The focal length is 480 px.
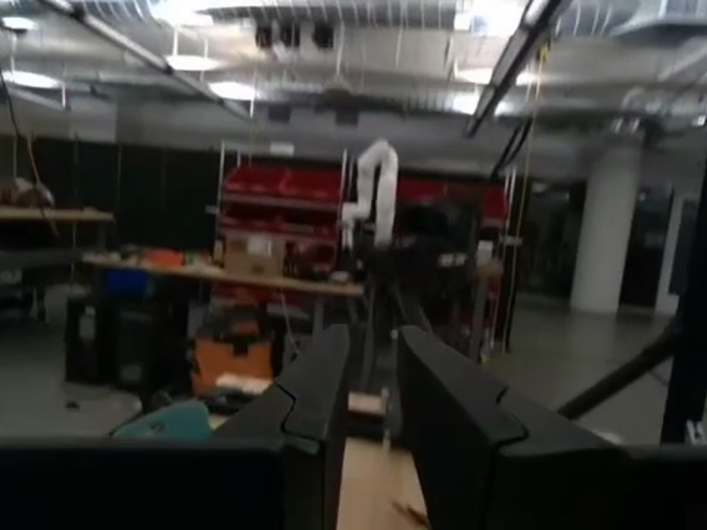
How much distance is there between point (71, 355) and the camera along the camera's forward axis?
2878mm

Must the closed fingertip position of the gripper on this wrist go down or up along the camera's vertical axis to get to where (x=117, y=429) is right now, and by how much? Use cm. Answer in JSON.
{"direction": "down", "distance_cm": 80.9}

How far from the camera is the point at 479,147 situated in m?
4.471

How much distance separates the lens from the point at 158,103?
4430 millimetres

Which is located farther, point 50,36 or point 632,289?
point 632,289

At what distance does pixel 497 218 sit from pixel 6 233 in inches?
144.70

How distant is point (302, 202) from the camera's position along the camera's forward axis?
373.7 centimetres

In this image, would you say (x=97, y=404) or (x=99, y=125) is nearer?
(x=97, y=404)

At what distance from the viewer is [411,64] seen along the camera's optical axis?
3.995 m

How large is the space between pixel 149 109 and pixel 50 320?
82.86 inches

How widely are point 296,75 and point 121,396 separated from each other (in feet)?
9.560

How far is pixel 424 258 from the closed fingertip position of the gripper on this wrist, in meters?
0.467

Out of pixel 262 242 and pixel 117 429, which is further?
pixel 262 242

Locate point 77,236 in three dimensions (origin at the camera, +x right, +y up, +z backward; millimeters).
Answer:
(-2191, 228, -3683)

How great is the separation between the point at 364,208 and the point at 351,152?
2018 mm

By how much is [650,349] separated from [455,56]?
3742 mm

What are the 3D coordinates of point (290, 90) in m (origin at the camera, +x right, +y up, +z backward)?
(-0.575, 1.591, -4.339)

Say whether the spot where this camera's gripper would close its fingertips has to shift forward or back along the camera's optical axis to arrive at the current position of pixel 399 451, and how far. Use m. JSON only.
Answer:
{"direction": "forward", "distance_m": 0.618}

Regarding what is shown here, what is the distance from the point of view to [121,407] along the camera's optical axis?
2.600m

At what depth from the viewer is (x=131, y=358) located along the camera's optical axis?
9.314 feet

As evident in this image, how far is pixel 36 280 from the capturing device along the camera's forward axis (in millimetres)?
3514

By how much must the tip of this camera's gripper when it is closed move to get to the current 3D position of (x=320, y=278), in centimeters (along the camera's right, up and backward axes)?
(-21.0, -6.5, -278.1)

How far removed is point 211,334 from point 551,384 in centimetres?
237.9

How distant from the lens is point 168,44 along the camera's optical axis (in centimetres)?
393.3

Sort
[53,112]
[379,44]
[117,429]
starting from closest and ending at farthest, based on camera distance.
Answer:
1. [117,429]
2. [379,44]
3. [53,112]

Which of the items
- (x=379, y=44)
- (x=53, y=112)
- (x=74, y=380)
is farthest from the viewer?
(x=53, y=112)

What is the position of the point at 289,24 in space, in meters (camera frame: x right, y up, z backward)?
(-0.473, 1.767, -3.484)
